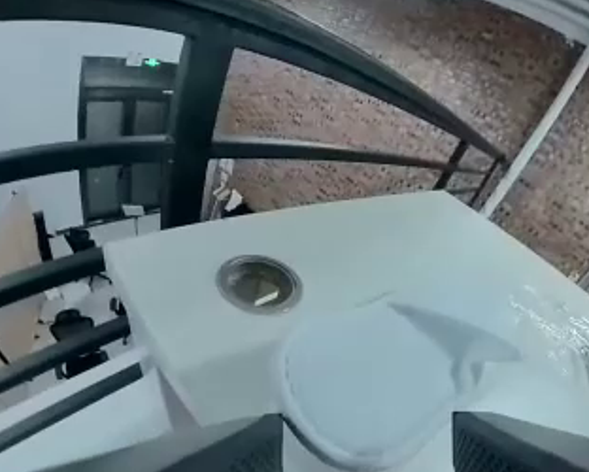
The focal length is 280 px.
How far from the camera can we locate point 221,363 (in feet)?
0.524

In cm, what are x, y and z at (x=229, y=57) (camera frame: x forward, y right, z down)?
(38.5, -9.9, -24.8)

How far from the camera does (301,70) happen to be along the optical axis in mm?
4029

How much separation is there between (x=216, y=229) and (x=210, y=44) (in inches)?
10.33

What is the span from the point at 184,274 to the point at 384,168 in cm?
348.5

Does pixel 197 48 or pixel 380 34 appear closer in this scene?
pixel 197 48

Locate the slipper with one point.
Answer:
(369, 376)

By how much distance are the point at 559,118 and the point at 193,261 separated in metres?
3.217

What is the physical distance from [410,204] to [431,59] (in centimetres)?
317.5

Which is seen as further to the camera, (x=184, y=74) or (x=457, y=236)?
(x=457, y=236)

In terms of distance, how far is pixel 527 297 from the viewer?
14.04 inches

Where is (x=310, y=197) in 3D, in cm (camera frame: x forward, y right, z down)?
(432.4, 23.0, -58.1)

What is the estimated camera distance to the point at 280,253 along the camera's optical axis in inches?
10.37

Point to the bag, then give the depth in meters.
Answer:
[584, 331], 0.319 meters

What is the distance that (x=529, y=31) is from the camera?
193.3cm

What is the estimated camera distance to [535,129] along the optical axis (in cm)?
209.0

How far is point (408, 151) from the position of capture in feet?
10.214

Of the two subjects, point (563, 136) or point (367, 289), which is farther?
point (563, 136)

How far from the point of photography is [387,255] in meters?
0.325
